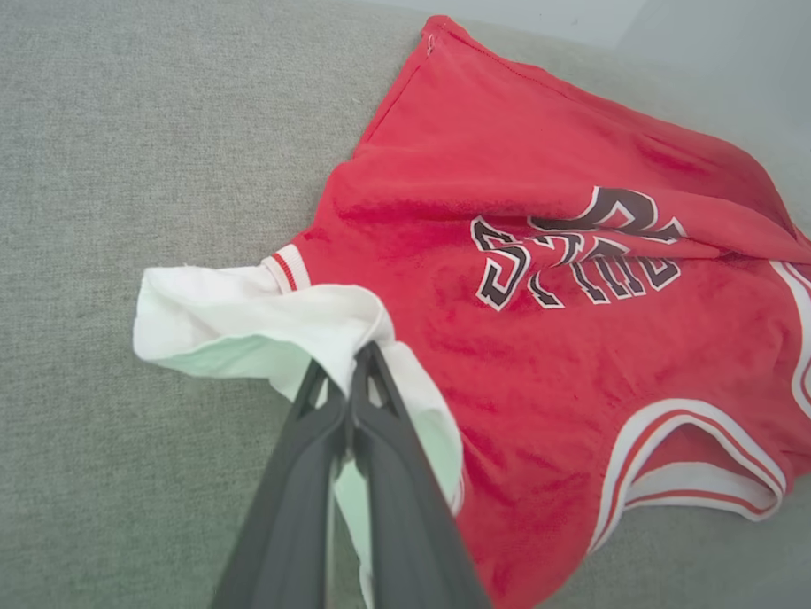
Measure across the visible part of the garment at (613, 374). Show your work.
True span ≈ 27.9 cm
Edge pixels: (330, 176), (784, 494)
Span in pixels = sqrt((784 - 330)^2 + (494 - 176)^2) = 554 px
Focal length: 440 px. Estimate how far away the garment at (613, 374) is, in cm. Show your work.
Distance from the camera = focal length * true span / span in pixels = 440 * 27.9 / 554 = 22.2 cm
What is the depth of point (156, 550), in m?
0.146
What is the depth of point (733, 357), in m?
0.234
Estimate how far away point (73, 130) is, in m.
0.219
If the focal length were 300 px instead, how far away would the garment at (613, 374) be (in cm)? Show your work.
Distance from the camera = focal length * true span / span in pixels = 300 * 27.9 / 554 = 15.1 cm
